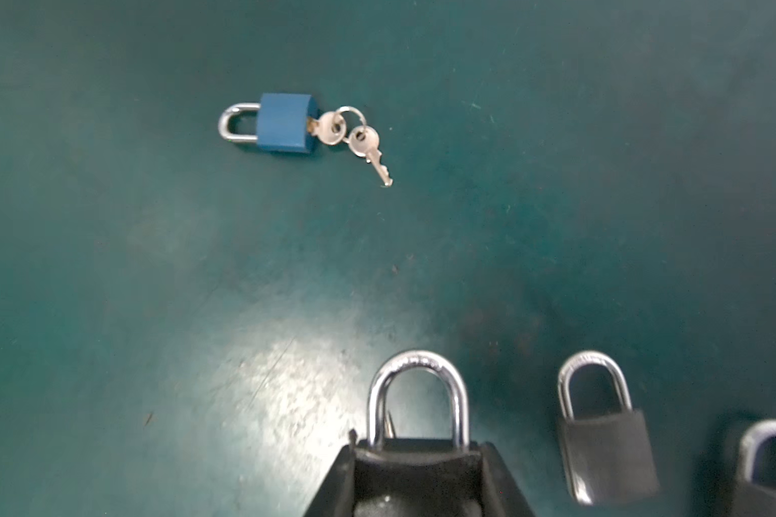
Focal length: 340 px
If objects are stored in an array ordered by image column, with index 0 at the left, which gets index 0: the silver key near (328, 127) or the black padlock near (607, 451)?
The silver key.
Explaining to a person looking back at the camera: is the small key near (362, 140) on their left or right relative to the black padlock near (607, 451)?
Right.
